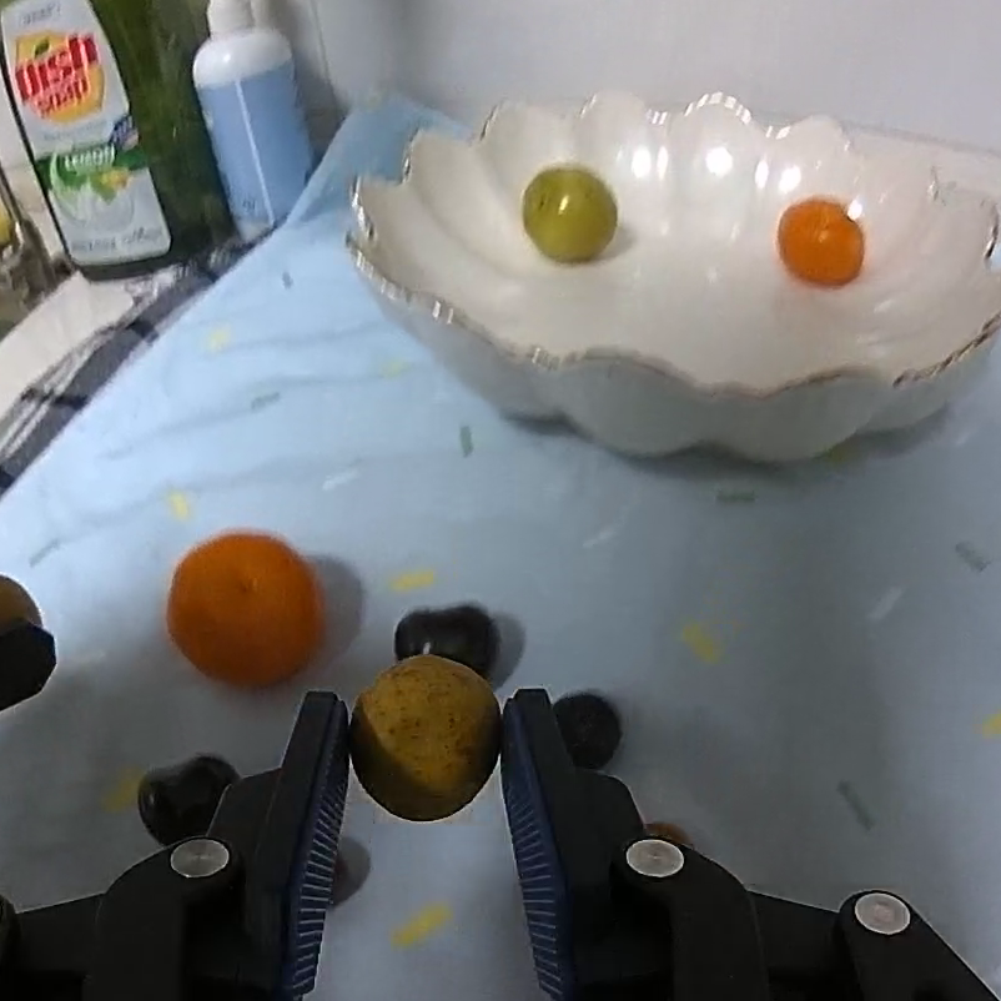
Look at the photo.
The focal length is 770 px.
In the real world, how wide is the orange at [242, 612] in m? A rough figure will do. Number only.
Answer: 0.04
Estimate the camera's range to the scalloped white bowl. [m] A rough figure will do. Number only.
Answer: 0.31
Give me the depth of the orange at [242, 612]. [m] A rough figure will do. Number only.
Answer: 0.21
